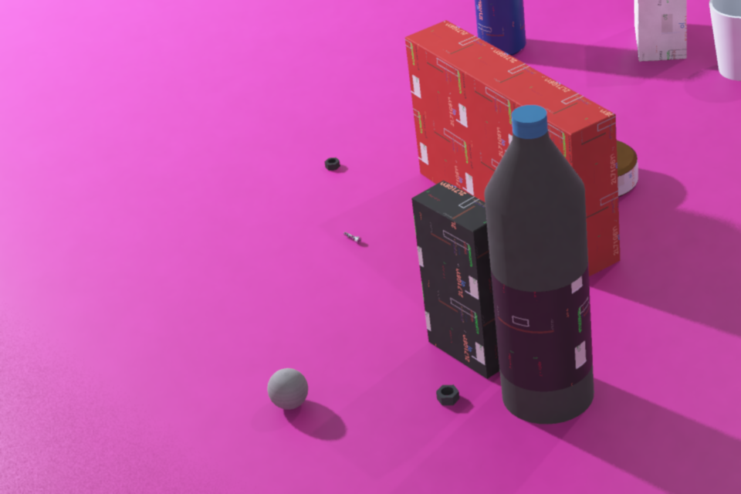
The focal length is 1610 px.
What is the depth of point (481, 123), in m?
1.723
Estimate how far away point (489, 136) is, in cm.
171.9
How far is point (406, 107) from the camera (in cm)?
202.5
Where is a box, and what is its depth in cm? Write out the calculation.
Position in the image: (457, 275)
Edges: (446, 181), (466, 365)
Span in the image = sqrt((466 - 446)^2 + (365 - 181)^2) = 185 px
Physical span: about 18.7 cm
Distance from the camera = focal length * physical span / span in the image = 1610 * 18.7 / 185 = 162.7 cm
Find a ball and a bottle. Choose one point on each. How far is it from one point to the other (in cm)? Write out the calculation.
Ball: pixel (288, 388), depth: about 154.4 cm
Bottle: pixel (539, 275), depth: about 141.1 cm
Gap in the image plane: about 25.3 cm
Depth gap = 154.4 - 141.1 = 13.3 cm
Distance = sqrt(gap in the image plane^2 + depth gap^2) = sqrt(25.3^2 + 13.3^2) = 28.6 cm
